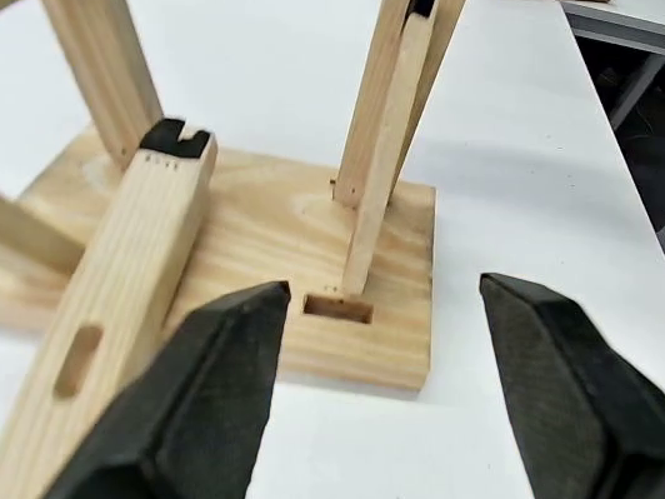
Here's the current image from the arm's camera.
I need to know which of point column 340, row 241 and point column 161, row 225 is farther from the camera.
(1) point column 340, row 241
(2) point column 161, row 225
(1)
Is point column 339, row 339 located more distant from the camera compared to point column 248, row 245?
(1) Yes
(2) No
(2)
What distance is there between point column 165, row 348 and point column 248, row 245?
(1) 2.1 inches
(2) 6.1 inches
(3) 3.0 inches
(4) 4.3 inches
(2)
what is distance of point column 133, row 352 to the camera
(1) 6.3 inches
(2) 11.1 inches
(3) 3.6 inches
(1)
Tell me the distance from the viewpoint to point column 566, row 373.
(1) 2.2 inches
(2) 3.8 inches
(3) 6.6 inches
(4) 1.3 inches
(1)
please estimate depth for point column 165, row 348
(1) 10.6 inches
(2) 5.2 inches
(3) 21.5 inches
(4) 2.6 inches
(4)
